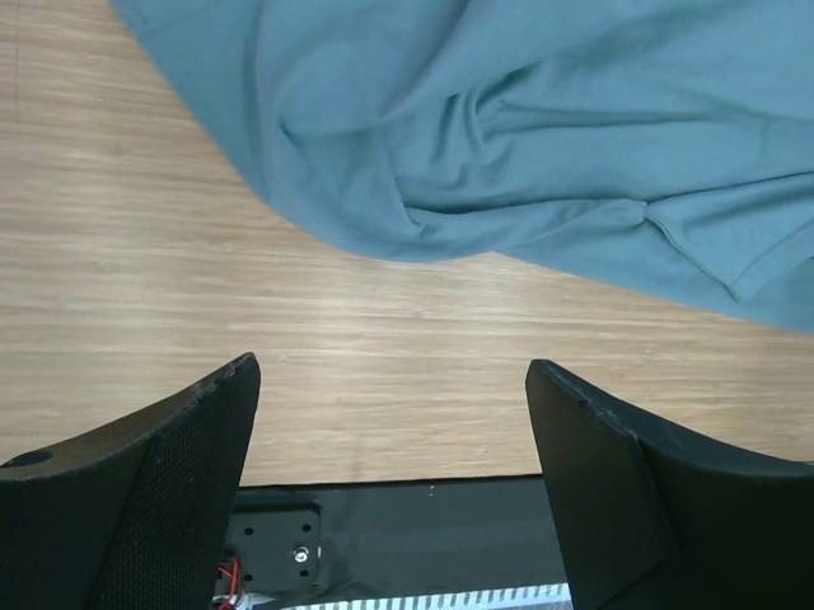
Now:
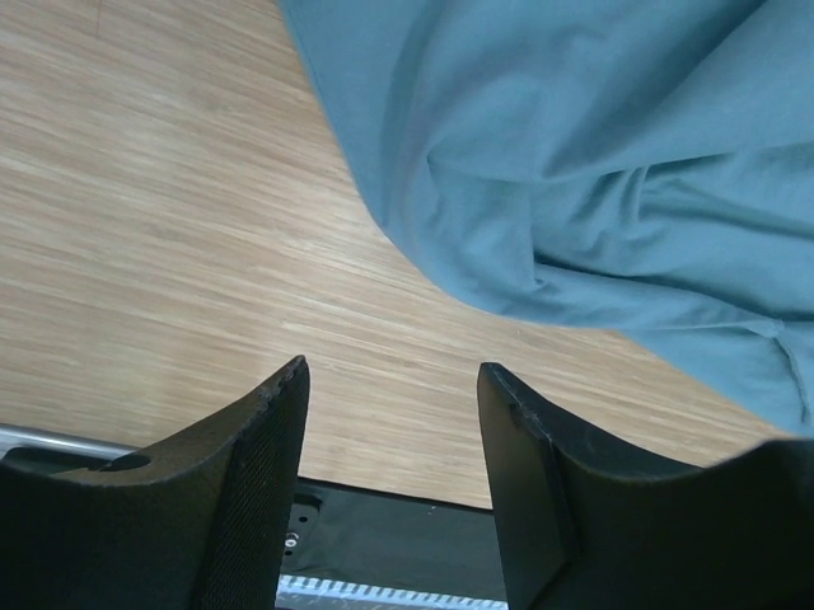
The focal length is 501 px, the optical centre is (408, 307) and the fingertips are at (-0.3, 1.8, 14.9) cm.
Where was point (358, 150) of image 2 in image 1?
[231, 143]
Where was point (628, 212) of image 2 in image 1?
[475, 140]
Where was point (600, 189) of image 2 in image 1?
[444, 127]
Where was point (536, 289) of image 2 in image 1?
[418, 231]
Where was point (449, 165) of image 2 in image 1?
[302, 132]
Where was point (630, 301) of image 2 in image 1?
[501, 221]
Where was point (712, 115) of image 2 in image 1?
[488, 30]
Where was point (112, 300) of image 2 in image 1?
[76, 342]
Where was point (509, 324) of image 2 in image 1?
[426, 274]
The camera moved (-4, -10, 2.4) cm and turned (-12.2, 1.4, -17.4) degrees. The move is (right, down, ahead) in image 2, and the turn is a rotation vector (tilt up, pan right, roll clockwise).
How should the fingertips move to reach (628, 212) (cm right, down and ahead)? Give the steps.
Same point in image 1: (475, 140)
Lens distortion: small
Corrected for the turn = (475, 140) rotated by (12.2, -1.4, 17.4) degrees = (537, 43)
Parallax in y = 43 - 212 = -169 px
Pixels from centre = 43 - 307 = -264 px
Depth = (focal length × move down - pixels from centre × move ahead) / parallax = (501 × (-10) - (-264) × 2.4) / (-169) = (-5010 - (-633.6)) / (-169) = -4376.4 / (-169) = 25.9 cm
Right of the camera ≈ 11.5 cm
Down from the camera ≈ -5.0 cm
Offset = (right, down, depth) - fingertips = (11.5, -5.0, 25.9) - (-0.3, 1.8, 14.9) = (11.8, -6.8, 11.0) cm
Between the fingers? no
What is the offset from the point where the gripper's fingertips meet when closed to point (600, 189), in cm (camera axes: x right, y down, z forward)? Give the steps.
Same point in image 1: (444, 127)
Lens distortion: small
Corrected for the turn = (444, 127) rotated by (12.2, -1.4, 17.4) degrees = (510, 17)
Parallax in y = 17 - 189 = -172 px
Pixels from centre = 17 - 307 = -290 px
Depth = (focal length × move down - pixels from centre × move ahead) / parallax = (501 × (-10) - (-290) × 2.4) / (-172) = (-5010 - (-696)) / (-172) = -4314 / (-172) = 25.1 cm
Right of the camera = (x - centre x) × depth / focal length = (600 - 408) × 25.1 / 501 = 9.6 cm
Down from the camera = (y - centre y) × depth / focal length = (189 - 307) × 25.1 / 501 = -5.9 cm
Offset = (right, down, depth) - fingertips = (9.6, -5.9, 25.1) - (-0.3, 1.8, 14.9) = (9.9, -7.7, 10.2) cm
Between the fingers? no
